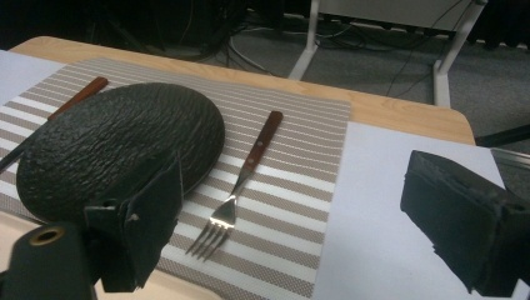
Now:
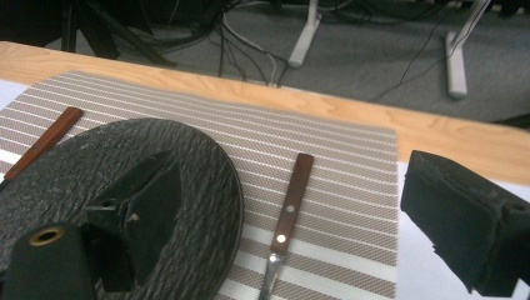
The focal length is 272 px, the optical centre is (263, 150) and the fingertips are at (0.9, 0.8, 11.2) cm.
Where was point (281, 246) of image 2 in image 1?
[250, 166]
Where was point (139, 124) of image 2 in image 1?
[151, 87]
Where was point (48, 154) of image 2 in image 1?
[79, 105]
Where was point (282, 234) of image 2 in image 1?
[252, 158]
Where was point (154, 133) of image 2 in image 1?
[162, 93]
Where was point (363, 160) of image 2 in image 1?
[321, 119]
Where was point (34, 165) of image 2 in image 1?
[70, 109]
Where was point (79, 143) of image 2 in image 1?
[103, 99]
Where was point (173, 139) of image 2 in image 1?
[176, 98]
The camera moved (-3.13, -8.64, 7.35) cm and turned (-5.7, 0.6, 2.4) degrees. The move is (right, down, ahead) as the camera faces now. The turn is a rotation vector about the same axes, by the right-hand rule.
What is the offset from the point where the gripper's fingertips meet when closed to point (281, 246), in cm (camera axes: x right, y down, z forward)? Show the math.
Same point in image 1: (250, 166)
Lens distortion: small
Corrected for the turn = (250, 166) rotated by (5.7, -0.6, -2.4) degrees = (247, 140)
Parallax in y = 140 - 246 = -106 px
Pixels from centre = 140 - 150 = -10 px
Depth = (focal length × move down - pixels from centre × move ahead) / parallax = (272 × (-8.64) - (-10) × 7.35) / (-106) = (-2350.08 - (-73.5)) / (-106) = -2276.58 / (-106) = 21.5 cm
Right of the camera = (x - centre x) × depth / focal length = (281 - 263) × 21.5 / 272 = 1.4 cm
Down from the camera = (y - centre y) × depth / focal length = (246 - 150) × 21.5 / 272 = 7.6 cm
Offset = (right, down, depth) - fingertips = (1.4, 7.6, 21.5) - (0.9, 0.8, 11.2) = (0.5, 6.8, 10.3) cm
Between the fingers? no
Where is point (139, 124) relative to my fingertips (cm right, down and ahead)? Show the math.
Same point in image 1: (151, 87)
Lens distortion: small
Corrected for the turn = (151, 87) rotated by (5.7, -0.6, -2.4) degrees = (141, 62)
Parallax in y = 62 - 124 = -62 px
Pixels from centre = 62 - 150 = -88 px
Depth = (focal length × move down - pixels from centre × move ahead) / parallax = (272 × (-8.64) - (-88) × 7.35) / (-62) = (-2350.08 - (-646.8)) / (-62) = -1703.28 / (-62) = 27.5 cm
Right of the camera = (x - centre x) × depth / focal length = (139 - 263) × 27.5 / 272 = -12.5 cm
Down from the camera = (y - centre y) × depth / focal length = (124 - 150) × 27.5 / 272 = -2.6 cm
Offset = (right, down, depth) - fingertips = (-12.5, -2.6, 27.5) - (0.9, 0.8, 11.2) = (-13.4, -3.4, 16.3) cm
Between the fingers? no
